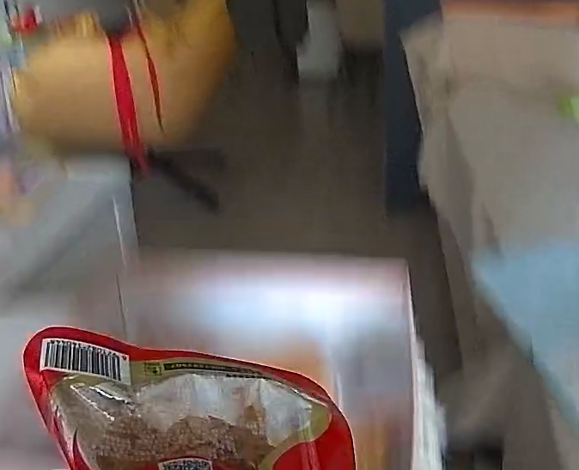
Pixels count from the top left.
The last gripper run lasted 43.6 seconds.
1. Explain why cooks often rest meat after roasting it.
Resting lets the juices settle back through the meat, so less runs out when it is cut.
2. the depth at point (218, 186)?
~2303 millimetres.
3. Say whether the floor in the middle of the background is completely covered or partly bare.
The floor there is partly bare, with a dark surface showing.
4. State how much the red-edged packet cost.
I can't tell what it cost, because no price can be made out in the photo.
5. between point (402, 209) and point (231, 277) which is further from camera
Point (402, 209).
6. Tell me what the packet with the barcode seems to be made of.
It seems to be made of thin plastic film, part of it see-through.
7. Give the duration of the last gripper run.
43.6 seconds
